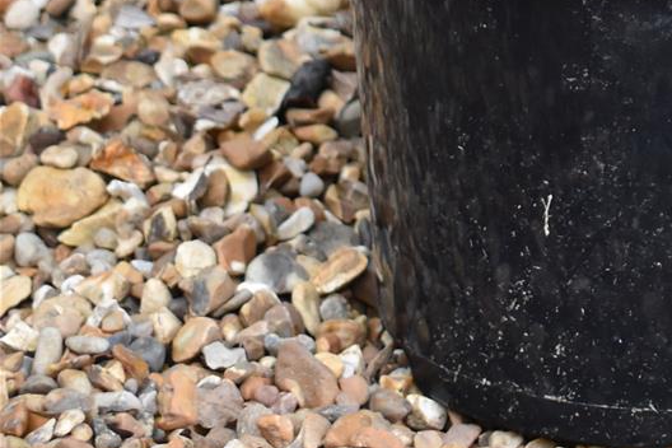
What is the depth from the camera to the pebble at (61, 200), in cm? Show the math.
Edges: (16, 196), (107, 196)
Physical size across the line of sight: about 2.6 cm
Size in the image = 107 - 16 = 91 px
Focal length: about 5170 px
Distance from the camera = focal length * physical size / size in the image = 5170 * 2.6 / 91 = 147.7 cm
